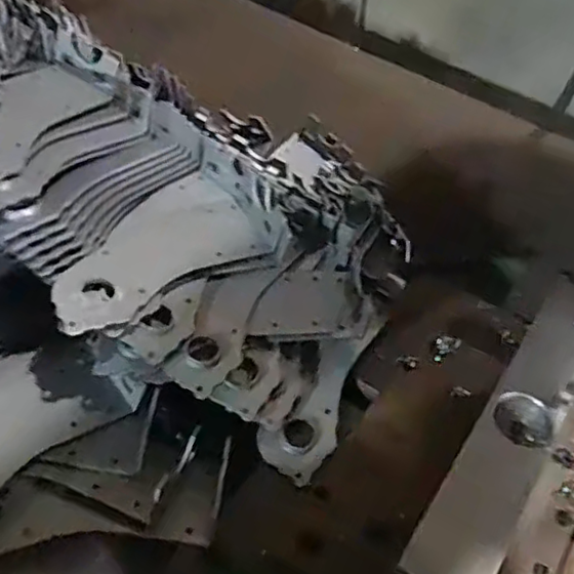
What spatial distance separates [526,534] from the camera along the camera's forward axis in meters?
0.411

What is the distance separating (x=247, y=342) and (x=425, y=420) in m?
0.136

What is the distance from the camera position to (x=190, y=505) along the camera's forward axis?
0.444 metres

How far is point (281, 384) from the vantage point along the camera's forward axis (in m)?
0.471

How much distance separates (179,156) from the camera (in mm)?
544

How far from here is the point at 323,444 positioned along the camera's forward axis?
46.6 centimetres

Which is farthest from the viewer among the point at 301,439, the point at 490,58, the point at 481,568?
the point at 490,58

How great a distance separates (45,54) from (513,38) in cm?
101.9

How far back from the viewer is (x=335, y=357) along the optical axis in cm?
49.7

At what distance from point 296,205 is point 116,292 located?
6.61 inches

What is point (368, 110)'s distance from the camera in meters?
0.895

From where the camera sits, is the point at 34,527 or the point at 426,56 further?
the point at 426,56

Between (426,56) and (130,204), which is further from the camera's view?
(426,56)

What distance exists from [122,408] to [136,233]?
130mm

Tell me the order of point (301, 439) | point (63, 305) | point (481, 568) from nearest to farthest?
point (481, 568) < point (63, 305) < point (301, 439)

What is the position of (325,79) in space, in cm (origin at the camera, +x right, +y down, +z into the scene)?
(5.6, -30.1, 92.6)

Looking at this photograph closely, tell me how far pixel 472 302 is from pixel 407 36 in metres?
1.004

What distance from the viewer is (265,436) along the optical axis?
456 mm

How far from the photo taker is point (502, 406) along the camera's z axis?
1.185ft

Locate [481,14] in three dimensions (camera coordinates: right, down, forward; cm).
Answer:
(39.6, -55.5, 128.6)

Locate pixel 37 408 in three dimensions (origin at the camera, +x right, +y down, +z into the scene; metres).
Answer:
(-0.173, 0.084, 0.461)

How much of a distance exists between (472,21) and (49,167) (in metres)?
1.102

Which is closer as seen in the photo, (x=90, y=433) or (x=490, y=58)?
(x=90, y=433)
